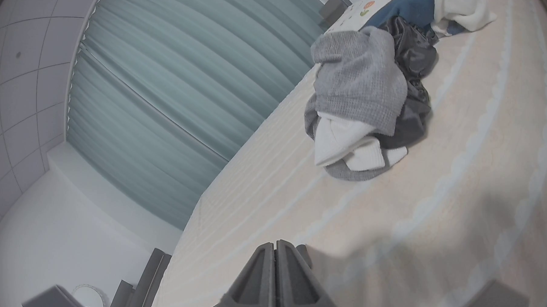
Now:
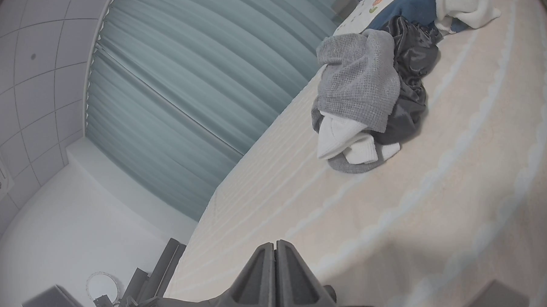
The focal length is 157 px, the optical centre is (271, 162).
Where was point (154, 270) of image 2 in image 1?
[139, 281]
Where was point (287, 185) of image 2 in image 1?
[278, 194]
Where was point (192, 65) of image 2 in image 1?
[177, 68]
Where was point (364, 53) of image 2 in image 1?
[366, 50]
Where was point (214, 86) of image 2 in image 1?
[199, 90]
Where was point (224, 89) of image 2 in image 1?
[209, 94]
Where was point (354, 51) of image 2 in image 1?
[354, 48]
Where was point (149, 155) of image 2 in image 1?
[132, 161]
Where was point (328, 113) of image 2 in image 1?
[329, 114]
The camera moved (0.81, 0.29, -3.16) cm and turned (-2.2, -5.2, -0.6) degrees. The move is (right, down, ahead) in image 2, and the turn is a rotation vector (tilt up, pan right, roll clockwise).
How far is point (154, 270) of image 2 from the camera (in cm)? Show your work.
In image 1: (139, 281)
Lens distortion: too large to triangulate
Depth ≈ 154.2 cm
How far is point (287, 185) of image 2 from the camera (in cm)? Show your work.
In image 1: (278, 194)
Lens distortion: small
With the camera's turn undone = (278, 194) rotated by (2.2, 5.2, 0.6) degrees = (292, 188)
Disparity in x = 292 - 287 = 5 px, too small to triangulate
Depth ≈ 37.1 cm
